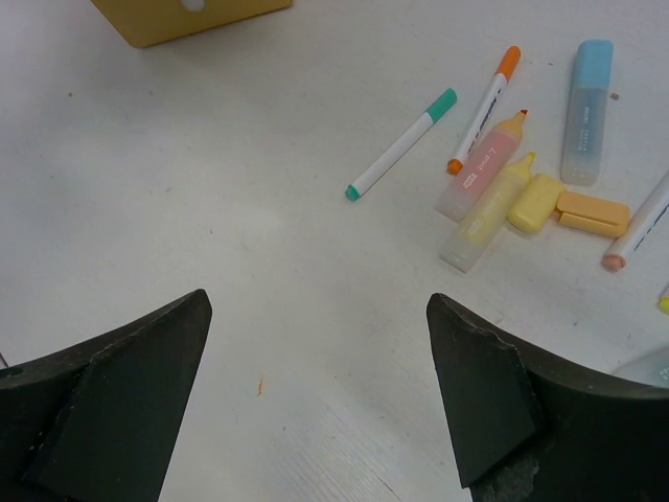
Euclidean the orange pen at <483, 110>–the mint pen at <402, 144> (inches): 2.7
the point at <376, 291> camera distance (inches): 11.8
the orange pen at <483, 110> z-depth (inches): 12.6
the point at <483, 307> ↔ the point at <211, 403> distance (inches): 8.1
